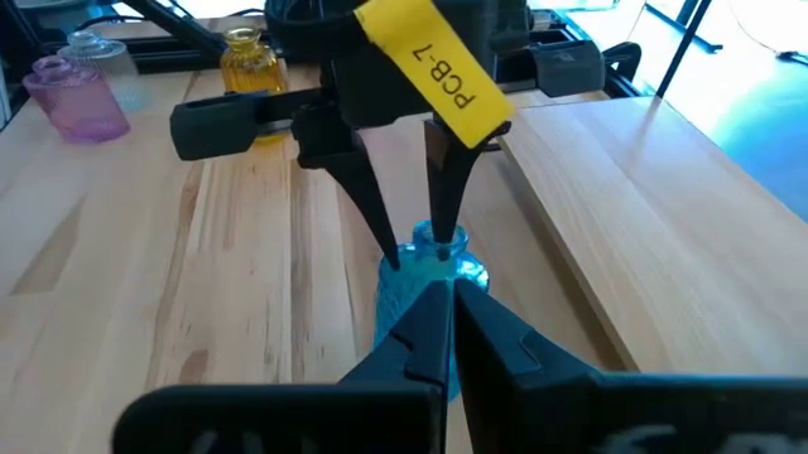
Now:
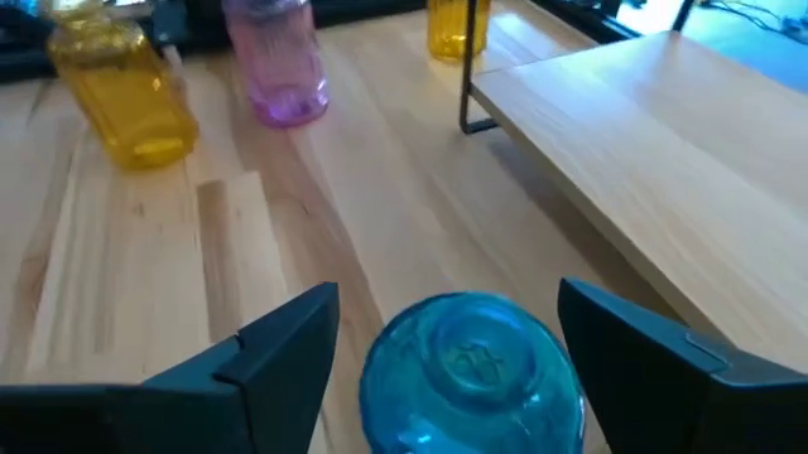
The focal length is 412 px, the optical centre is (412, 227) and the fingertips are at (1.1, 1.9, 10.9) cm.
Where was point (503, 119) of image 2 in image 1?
[503, 145]
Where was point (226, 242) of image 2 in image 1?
[305, 198]
